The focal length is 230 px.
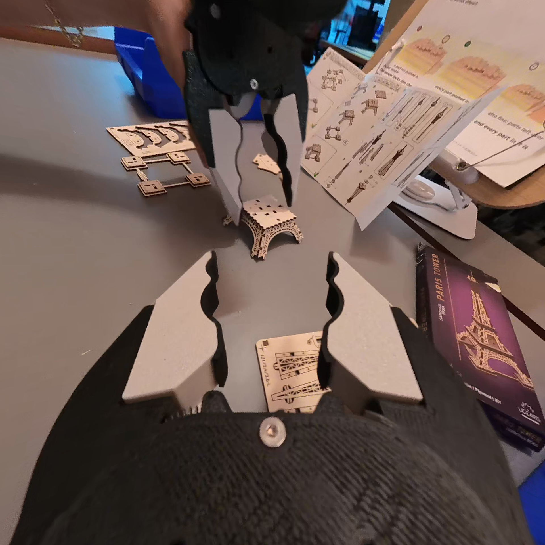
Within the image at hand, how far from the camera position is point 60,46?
500mm

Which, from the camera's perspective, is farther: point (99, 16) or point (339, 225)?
point (339, 225)

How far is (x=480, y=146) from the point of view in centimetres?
25.1

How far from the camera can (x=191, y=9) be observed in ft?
0.457

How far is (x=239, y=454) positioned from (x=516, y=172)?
13.28 inches

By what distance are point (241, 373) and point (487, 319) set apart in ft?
0.833

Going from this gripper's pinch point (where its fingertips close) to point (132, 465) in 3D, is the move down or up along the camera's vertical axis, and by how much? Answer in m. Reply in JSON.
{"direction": "down", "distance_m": 0.052}

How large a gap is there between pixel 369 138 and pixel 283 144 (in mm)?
190

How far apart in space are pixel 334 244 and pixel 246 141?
0.887ft

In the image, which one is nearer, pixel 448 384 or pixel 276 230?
pixel 448 384

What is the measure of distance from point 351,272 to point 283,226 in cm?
14.9

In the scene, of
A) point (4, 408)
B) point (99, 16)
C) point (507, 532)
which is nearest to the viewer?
point (507, 532)

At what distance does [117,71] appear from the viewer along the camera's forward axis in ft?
1.595

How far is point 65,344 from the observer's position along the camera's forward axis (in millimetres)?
155

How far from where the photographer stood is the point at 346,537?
3.7 cm

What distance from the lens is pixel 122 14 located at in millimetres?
181

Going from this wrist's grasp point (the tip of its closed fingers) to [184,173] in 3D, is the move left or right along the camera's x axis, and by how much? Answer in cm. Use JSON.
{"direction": "left", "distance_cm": 12.0}

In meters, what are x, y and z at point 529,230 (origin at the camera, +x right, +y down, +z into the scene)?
(2.286, -0.370, 2.033)

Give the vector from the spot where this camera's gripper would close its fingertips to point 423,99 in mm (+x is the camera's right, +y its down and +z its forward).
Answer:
(188, -201, 132)

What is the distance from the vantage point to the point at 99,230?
22.1 cm

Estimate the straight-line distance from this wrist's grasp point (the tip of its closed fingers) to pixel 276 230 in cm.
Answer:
9.6

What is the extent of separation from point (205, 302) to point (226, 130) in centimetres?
15.3

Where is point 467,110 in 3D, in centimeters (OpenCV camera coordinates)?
(19.9, -16.6, 23.4)

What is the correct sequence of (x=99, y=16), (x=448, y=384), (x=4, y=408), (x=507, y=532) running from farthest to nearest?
(x=99, y=16), (x=4, y=408), (x=448, y=384), (x=507, y=532)

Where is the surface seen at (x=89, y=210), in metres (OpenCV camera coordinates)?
(-0.186, -0.063, 0.233)

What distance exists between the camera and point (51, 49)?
0.482 m

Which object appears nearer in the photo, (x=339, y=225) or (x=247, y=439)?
(x=247, y=439)
